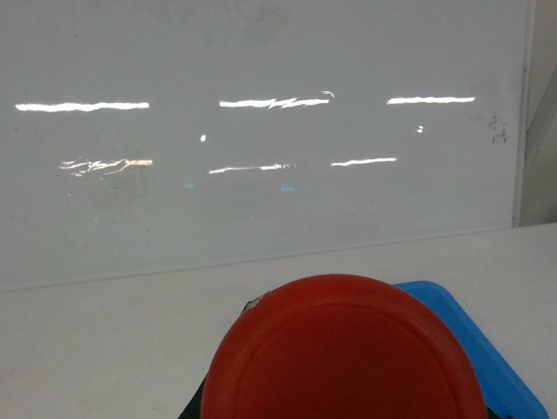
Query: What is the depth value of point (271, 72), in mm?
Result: 669
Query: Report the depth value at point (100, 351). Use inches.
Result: 20.8
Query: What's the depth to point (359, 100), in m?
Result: 0.720
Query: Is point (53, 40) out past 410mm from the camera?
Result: yes
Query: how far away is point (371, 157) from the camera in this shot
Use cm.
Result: 74.8
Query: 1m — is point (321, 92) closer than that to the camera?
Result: yes
